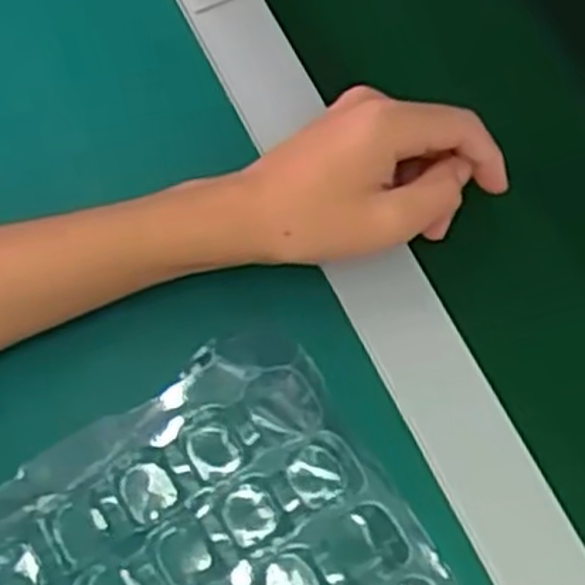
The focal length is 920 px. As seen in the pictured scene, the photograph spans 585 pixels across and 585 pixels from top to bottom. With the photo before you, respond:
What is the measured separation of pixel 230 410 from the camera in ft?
1.29

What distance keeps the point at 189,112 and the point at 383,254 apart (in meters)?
0.16

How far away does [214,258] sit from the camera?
0.39 m

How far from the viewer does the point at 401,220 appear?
1.284 ft

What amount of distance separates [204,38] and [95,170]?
0.340 ft

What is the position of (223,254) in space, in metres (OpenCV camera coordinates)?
(-0.030, -0.016, 0.390)

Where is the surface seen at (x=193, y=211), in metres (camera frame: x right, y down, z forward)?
(-0.042, -0.034, 0.382)

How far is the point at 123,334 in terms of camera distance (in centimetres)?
40.4

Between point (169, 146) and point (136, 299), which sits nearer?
point (136, 299)

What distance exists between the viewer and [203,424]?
0.39 meters

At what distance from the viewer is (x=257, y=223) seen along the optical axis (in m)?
0.38

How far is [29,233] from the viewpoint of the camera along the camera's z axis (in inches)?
14.62

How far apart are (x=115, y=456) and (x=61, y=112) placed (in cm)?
21.5

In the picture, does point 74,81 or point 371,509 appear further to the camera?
point 74,81

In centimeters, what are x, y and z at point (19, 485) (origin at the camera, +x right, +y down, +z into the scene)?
(-11.2, 7.9, 37.0)

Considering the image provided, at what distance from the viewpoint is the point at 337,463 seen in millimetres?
397

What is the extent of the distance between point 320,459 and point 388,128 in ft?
0.47

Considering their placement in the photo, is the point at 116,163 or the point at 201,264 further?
the point at 116,163

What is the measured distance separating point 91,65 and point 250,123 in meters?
0.09

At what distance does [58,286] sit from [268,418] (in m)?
0.11

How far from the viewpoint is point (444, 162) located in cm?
40.1
